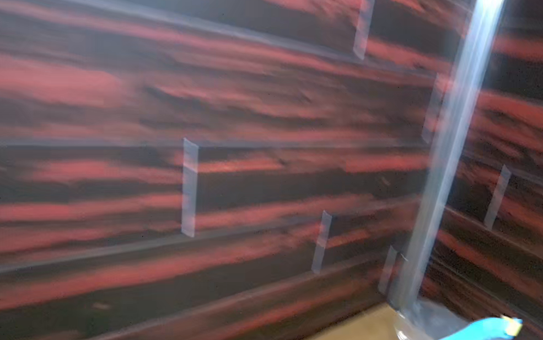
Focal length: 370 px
1. The spot at (247, 161) — depth in centimetres? Leave out the unit.
48.6
2. depth from camera for the spot at (525, 234)
Report lengths in centimetres. Leave out the unit.
56.4
3. So how far away from us is the spot at (500, 157) in this picture in centimetres? Leave out the unit.
60.5
